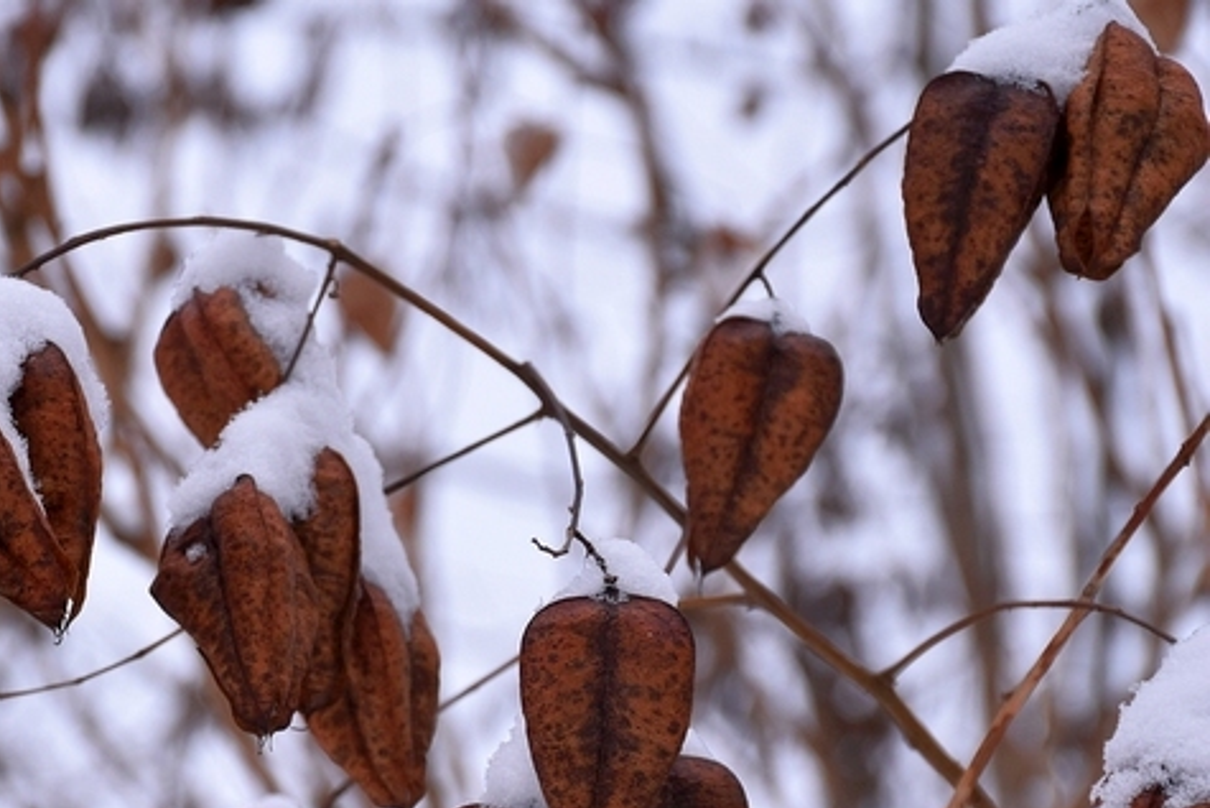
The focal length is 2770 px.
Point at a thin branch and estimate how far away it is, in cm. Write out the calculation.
Position in the image: (760, 274)
Endpoints: (630, 452), (908, 123)
Size in pixels = sqrt((908 - 630)^2 + (452 - 123)^2) = 431 px
Actual size ≈ 7.7 cm
Distance = focal length * actual size / size in pixels = 2770 * 7.7 / 431 = 49.5 cm
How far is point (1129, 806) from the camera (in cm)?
43.3
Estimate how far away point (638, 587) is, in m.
0.44
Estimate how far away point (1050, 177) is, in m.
0.47
